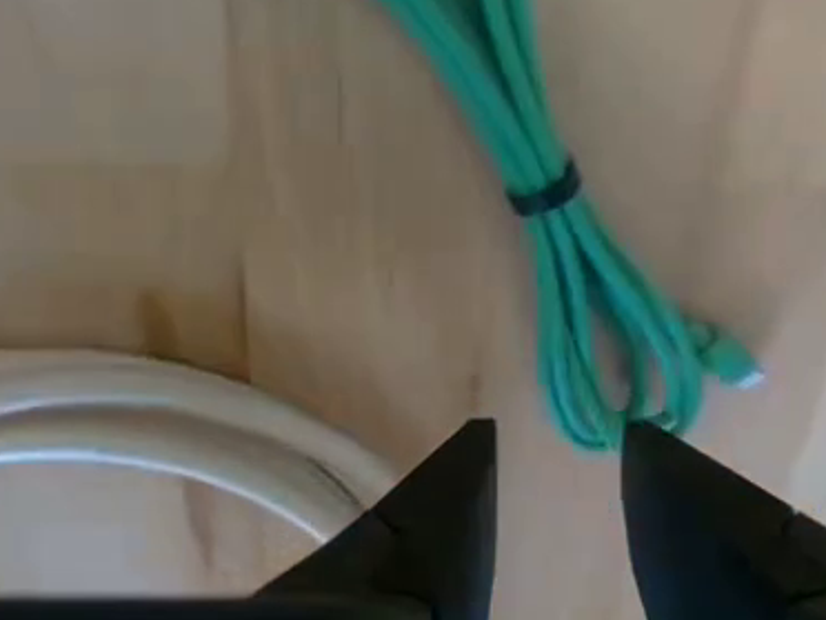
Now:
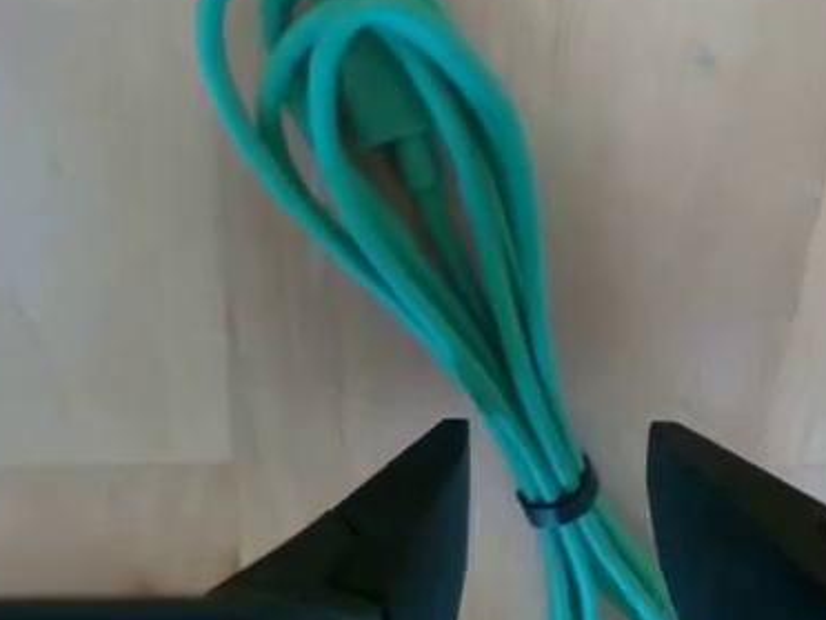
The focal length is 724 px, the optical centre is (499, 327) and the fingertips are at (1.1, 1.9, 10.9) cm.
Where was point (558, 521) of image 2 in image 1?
[545, 205]
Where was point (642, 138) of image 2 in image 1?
out of view
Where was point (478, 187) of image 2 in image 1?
out of view
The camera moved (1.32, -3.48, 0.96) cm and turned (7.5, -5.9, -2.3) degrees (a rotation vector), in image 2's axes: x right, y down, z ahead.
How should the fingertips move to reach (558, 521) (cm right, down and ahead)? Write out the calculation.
Same point in image 1: (545, 205)
Lens distortion: small
With the camera's turn undone = (545, 205) rotated by (-7.5, 5.9, 2.3) degrees = (623, 303)
Disparity in y = 303 - 521 = -218 px
Pixels from centre = 303 - 327 = -24 px
Depth = (focal length · move down - pixels from centre · move ahead) / disparity = (724 · (-3.48) - (-24) · 0.96) / (-218) = (-2519.52 - (-23.04)) / (-218) = -2496.48 / (-218) = 11.5 cm
Right of the camera = (x - centre x) · depth / focal length = (558 - 499) · 11.5 / 724 = 0.9 cm
Down from the camera = (y - centre y) · depth / focal length = (521 - 327) · 11.5 / 724 = 3.1 cm
Offset = (right, down, depth) - fingertips = (0.9, 3.1, 11.5) - (1.1, 1.9, 10.9) = (-0.2, 1.2, 0.6) cm
Between the fingers? maybe
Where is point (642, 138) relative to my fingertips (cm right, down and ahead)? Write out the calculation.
Same point in image 1: out of view, so can't triangulate
Depth ≈ 11.1 cm
Right of the camera = (x - centre x) · depth / focal length = (642 - 499) · 11.1 / 724 = 2.2 cm
Down from the camera = (y - centre y) · depth / focal length = (138 - 327) · 11.1 / 724 = -2.9 cm
Offset = (right, down, depth) - fingertips = (2.2, -2.9, 11.1) - (1.1, 1.9, 10.9) = (1.1, -4.8, 0.2) cm
Between the fingers? no
